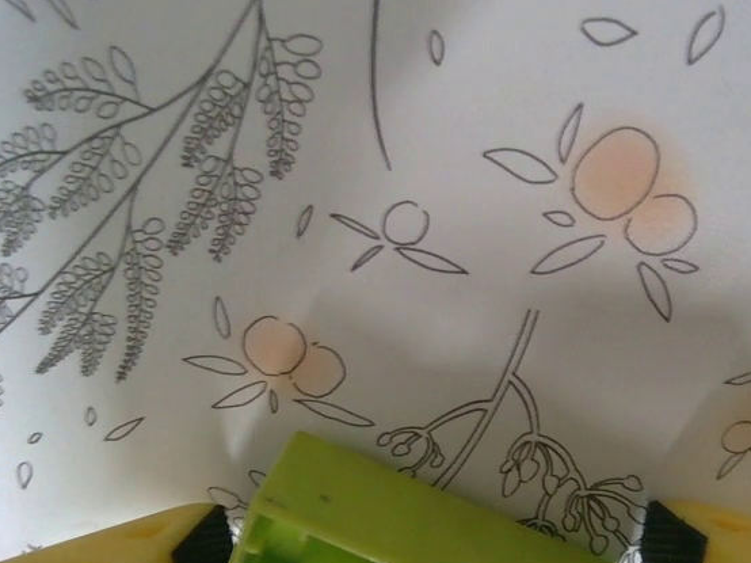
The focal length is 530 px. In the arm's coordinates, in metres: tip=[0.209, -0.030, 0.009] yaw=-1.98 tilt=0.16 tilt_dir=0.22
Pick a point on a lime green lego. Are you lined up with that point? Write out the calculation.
Lime green lego: pixel (361, 556)
Spot straight below the gripper: (439, 524)
Error right in the picture ≈ -0.009 m
Error up in the picture ≈ 0.010 m, after correcting for the viewing angle (in raw pixels, the point is below the landing spot)
Picture right, in the arm's axes = (cos(yaw), sin(yaw)) = (cos(-1.98), sin(-1.98)) = (-0.398, -0.917)
Picture up, in the arm's axes = (-sin(yaw), cos(yaw)) = (0.917, -0.398)
Move = error right × picture right + error up × picture up = -0.009 × (-0.398, -0.917) + 0.010 × (0.917, -0.398) = (0.013, 0.004) m
Target = tip + move = (0.209, -0.030) + (0.013, 0.004) = (0.222, -0.026) m
Distance to move = √(0.013² + 0.004²) = 0.014 m
Lined up (within 0.02 m)? 0.014 < 0.02, so yes
